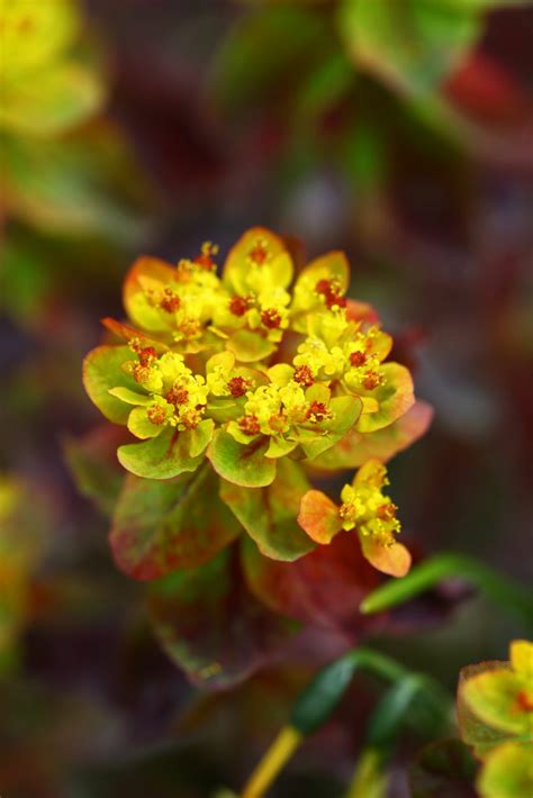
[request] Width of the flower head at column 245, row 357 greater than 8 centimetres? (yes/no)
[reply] No
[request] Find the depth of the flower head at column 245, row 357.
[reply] About 31.7 centimetres
